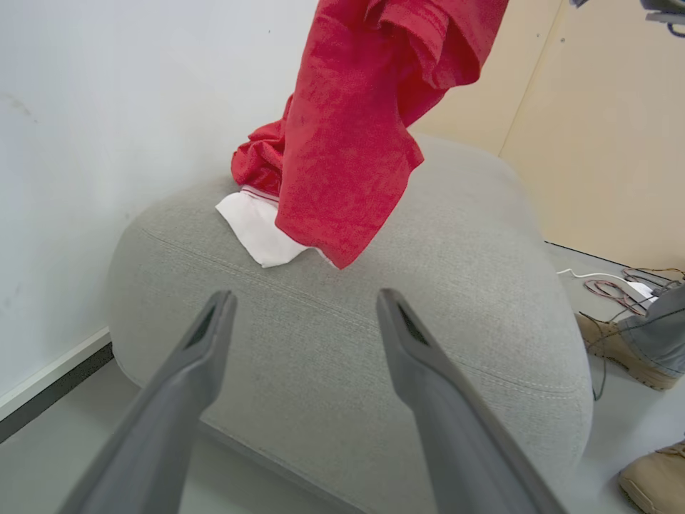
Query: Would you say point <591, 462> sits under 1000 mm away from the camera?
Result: Yes
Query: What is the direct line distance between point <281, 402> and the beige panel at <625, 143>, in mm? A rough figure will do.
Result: 1430 mm
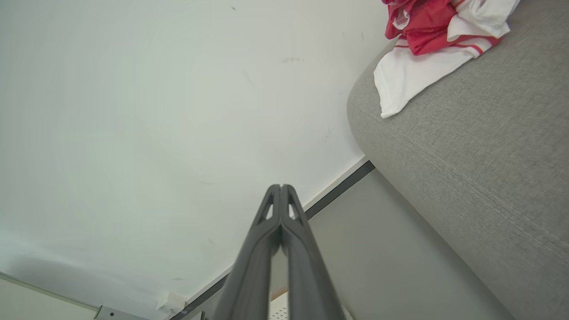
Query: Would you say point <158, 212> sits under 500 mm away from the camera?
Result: No
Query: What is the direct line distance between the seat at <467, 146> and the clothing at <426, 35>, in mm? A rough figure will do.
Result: 162 mm
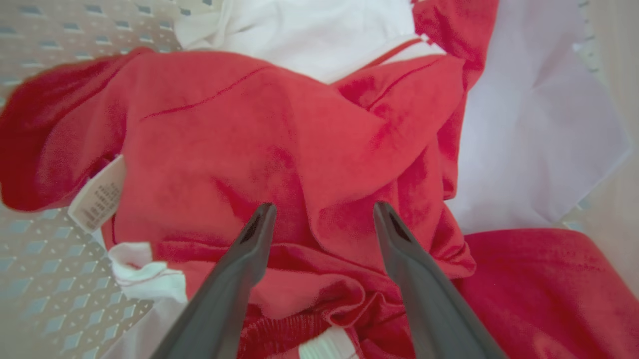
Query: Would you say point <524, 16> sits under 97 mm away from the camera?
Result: No
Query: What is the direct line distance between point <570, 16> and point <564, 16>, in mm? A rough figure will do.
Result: 6 mm
